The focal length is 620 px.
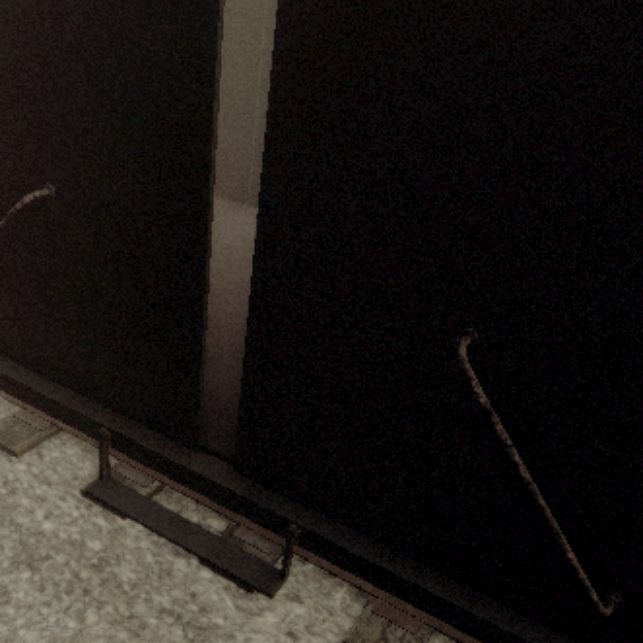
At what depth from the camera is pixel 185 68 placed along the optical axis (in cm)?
221

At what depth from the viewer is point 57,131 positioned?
2575 mm

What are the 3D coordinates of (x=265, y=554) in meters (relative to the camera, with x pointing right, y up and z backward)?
(-0.37, -1.53, -3.85)

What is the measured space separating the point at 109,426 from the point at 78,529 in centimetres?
141

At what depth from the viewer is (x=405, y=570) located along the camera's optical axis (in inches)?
94.9

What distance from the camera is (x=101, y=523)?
155 inches

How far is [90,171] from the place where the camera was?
2567mm

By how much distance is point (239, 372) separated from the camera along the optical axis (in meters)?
3.56

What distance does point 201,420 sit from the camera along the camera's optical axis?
2.80 metres

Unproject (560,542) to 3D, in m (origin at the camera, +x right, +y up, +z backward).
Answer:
(0.77, -0.73, -1.97)

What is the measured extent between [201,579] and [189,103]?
2749 millimetres

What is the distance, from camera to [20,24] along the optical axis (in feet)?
8.13

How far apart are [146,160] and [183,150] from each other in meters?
0.18

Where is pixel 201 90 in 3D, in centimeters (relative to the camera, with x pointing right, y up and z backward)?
(-41, 75, -221)

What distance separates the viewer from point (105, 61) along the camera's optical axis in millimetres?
2352
